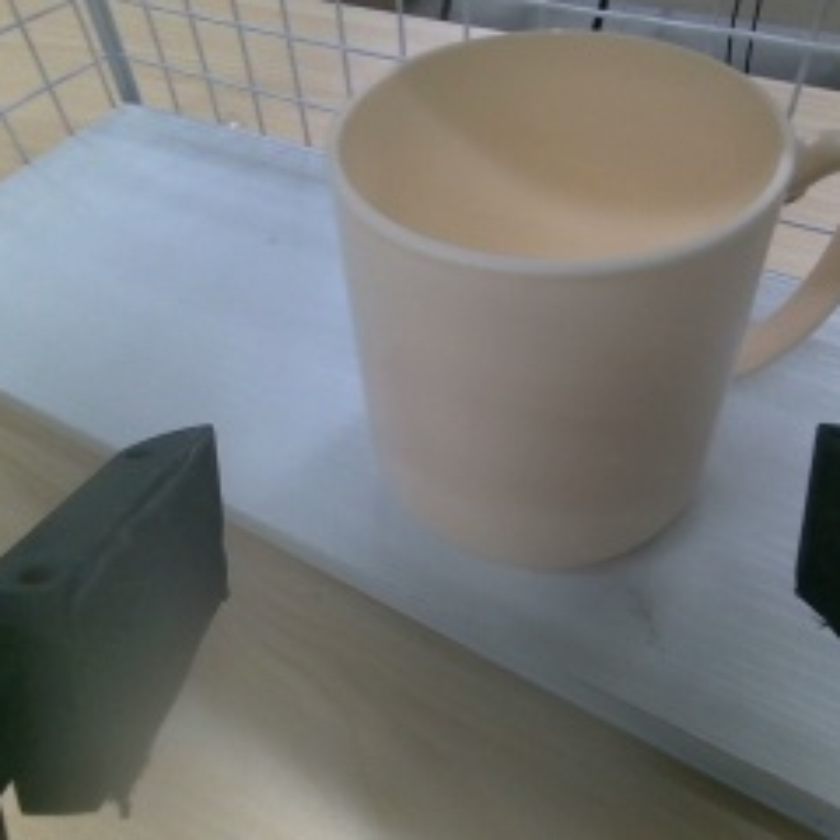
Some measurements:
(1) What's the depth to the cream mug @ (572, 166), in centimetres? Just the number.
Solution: 17.7
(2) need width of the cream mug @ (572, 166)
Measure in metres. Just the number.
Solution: 0.092
